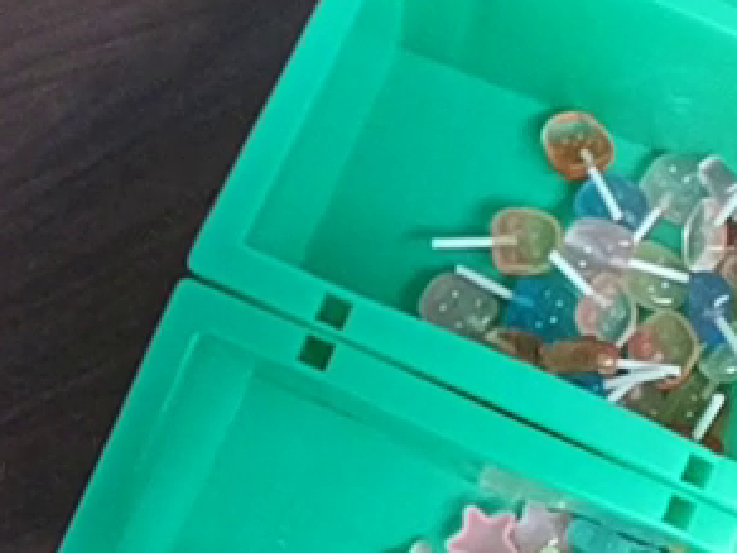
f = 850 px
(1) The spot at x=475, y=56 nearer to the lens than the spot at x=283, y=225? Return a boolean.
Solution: False
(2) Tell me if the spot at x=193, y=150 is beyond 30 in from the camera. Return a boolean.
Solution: False
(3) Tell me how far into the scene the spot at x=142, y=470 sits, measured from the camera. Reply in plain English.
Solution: The spot at x=142, y=470 appears at a camera distance of 7.1 in.
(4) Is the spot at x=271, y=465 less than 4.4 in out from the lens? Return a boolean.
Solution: False
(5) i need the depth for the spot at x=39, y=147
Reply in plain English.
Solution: In camera coordinates, the spot at x=39, y=147 has a depth of 10.8 in.
